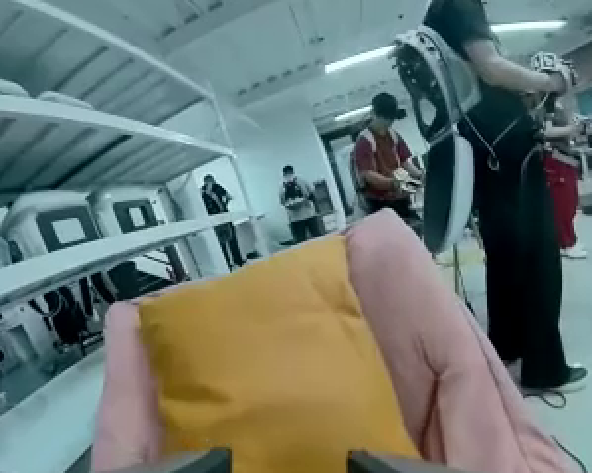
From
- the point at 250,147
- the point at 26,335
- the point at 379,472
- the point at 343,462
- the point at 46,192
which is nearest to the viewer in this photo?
the point at 379,472

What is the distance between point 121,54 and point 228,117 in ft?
12.723

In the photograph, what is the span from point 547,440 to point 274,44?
420.8cm

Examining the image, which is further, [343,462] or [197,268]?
[197,268]

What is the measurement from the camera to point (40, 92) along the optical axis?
111.4cm

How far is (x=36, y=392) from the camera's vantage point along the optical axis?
30.35 inches

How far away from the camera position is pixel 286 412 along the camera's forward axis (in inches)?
12.71

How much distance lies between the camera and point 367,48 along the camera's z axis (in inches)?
164.87

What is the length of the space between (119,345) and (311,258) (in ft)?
1.263

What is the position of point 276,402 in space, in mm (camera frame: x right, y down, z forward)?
(-24, 204, 330)

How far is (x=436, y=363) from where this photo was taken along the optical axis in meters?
0.374

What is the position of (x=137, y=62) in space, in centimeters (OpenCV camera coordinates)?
(-73.7, -87.6, 131.3)

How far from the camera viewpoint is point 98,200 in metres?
1.052

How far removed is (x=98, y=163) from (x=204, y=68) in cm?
285.8

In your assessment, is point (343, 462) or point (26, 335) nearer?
point (343, 462)

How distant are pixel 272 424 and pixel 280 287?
19.2 cm

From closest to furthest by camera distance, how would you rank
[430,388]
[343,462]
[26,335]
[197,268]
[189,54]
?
[343,462] → [430,388] → [197,268] → [189,54] → [26,335]

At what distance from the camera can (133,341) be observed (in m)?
0.482

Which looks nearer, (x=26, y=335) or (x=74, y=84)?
(x=74, y=84)

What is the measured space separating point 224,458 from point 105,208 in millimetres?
1221

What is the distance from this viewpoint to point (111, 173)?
145.1 centimetres

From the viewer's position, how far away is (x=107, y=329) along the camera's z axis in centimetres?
50.6

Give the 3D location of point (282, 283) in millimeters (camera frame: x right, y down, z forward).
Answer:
(-20, 69, 437)
